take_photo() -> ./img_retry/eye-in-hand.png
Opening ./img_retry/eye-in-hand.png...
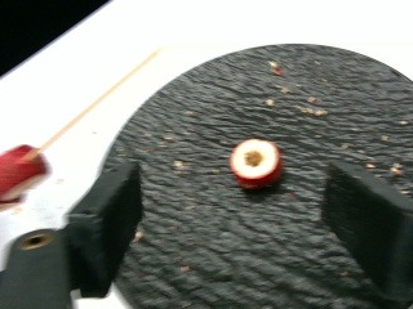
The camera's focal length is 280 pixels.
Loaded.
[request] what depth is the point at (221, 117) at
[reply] 209 mm
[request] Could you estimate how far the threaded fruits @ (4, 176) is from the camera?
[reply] 141 mm
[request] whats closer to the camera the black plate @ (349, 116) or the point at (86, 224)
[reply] the point at (86, 224)
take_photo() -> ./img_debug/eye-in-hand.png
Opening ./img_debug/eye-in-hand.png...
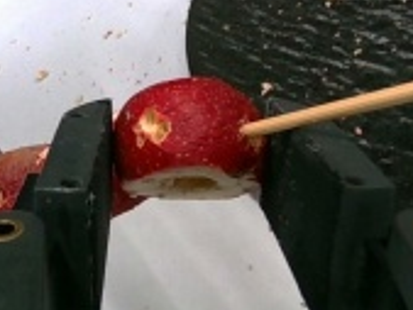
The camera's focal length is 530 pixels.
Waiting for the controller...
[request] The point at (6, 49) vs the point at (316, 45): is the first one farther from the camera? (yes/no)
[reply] yes
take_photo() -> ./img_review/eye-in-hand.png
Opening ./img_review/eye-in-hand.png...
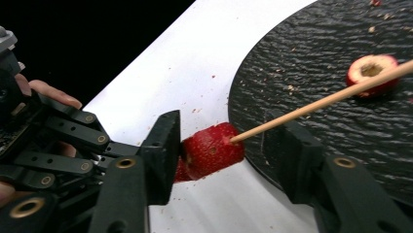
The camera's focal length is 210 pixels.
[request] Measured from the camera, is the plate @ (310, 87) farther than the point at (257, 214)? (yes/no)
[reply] yes
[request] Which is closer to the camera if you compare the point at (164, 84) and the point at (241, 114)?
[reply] the point at (241, 114)
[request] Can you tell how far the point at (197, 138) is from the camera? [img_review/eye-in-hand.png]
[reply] 89 mm
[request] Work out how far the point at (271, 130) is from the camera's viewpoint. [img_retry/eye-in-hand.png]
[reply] 189 mm
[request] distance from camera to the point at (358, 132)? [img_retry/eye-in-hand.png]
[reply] 164 mm
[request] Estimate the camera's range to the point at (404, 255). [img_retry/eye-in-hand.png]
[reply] 65 mm
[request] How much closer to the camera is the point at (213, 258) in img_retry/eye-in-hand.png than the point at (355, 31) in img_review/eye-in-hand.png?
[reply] 33 mm
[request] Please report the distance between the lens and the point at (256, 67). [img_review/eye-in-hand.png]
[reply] 213 mm
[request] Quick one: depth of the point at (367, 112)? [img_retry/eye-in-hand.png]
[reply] 167 mm
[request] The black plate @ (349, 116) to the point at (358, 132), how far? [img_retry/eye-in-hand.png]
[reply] 13 mm
